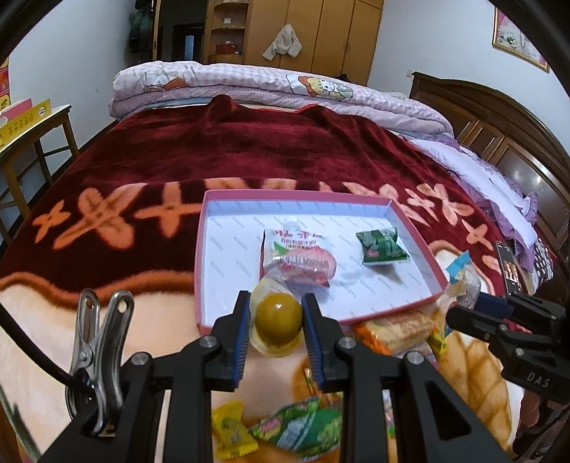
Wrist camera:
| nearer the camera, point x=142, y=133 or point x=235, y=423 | point x=235, y=423 |
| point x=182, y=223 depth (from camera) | 26cm |
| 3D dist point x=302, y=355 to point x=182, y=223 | 20cm |
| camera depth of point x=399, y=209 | 32cm |
